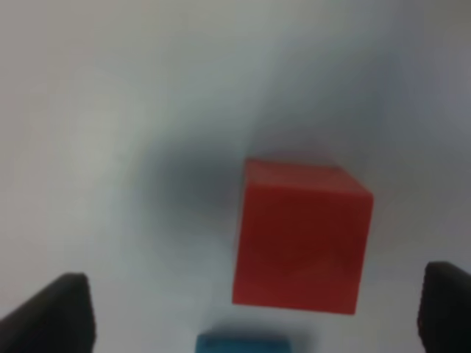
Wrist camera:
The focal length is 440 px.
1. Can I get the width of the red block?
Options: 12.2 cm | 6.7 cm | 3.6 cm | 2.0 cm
3.6 cm
